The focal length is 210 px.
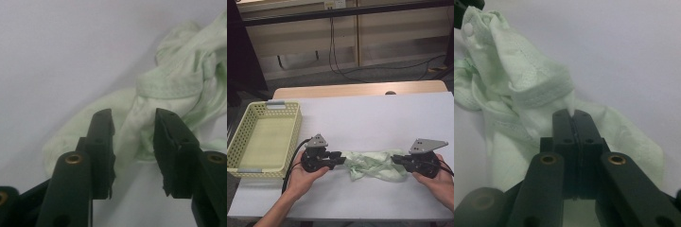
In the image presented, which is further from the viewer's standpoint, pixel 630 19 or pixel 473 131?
pixel 630 19

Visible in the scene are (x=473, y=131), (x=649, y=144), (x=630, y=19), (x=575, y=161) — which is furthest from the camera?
(x=630, y=19)

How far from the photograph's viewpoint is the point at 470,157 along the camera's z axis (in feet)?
0.495

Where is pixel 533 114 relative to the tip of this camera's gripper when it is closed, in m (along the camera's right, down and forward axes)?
(-0.019, -0.006, 0.003)

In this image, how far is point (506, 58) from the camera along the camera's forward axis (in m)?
0.118

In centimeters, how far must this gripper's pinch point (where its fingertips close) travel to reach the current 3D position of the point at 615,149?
4.4

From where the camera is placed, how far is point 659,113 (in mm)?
181

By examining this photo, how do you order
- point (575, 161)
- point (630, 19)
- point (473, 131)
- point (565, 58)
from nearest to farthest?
point (575, 161)
point (473, 131)
point (565, 58)
point (630, 19)

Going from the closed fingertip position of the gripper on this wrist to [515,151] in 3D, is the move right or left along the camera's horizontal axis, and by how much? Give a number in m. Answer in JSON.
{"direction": "left", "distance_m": 0.033}

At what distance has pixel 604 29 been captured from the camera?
0.266 meters

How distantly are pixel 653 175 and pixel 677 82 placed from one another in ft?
0.394

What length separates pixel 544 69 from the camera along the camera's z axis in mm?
117

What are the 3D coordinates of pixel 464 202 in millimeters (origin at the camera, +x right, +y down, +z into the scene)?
(-27, 24, 52)

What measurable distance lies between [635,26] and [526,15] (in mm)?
150

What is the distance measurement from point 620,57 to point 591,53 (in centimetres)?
3.1

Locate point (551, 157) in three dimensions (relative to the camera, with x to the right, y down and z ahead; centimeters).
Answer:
(-0.6, 1.5, 7.2)

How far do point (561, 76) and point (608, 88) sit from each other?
99mm

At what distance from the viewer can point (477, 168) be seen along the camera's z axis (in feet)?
0.479

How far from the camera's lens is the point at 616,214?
6.2 centimetres

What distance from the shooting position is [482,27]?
0.463 ft

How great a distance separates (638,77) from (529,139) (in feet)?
0.430

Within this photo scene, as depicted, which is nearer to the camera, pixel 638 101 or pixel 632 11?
pixel 638 101

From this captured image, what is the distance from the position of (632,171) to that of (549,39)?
0.219 m

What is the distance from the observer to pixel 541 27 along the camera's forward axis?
0.267m

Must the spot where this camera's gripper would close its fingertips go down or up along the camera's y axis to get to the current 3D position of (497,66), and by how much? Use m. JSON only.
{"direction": "up", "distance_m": 0.042}

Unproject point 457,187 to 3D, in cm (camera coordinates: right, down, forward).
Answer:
(-7.7, 5.2, 13.7)

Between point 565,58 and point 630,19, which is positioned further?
point 630,19
